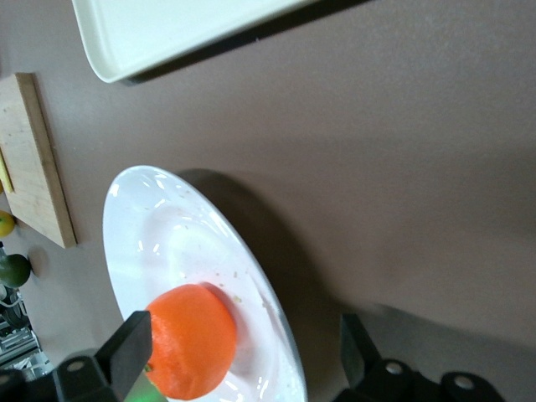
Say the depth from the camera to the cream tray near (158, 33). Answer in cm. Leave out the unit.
19.5
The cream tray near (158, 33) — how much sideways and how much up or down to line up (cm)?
left by 5.6, up by 15.7
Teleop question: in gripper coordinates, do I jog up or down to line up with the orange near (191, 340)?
down
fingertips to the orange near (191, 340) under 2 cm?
No.
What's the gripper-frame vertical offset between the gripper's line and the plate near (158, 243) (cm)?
up by 1.9
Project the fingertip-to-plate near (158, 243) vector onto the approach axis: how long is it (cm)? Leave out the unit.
8.7
